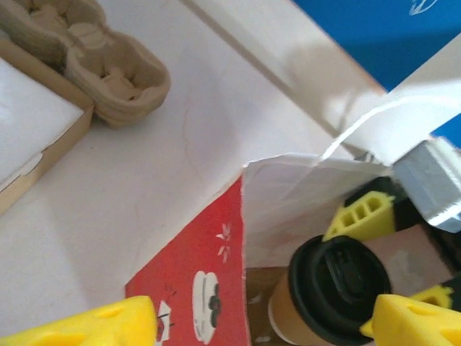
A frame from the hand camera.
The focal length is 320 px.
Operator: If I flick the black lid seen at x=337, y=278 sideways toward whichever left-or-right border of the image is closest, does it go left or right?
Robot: right
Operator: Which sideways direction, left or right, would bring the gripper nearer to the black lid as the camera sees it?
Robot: right
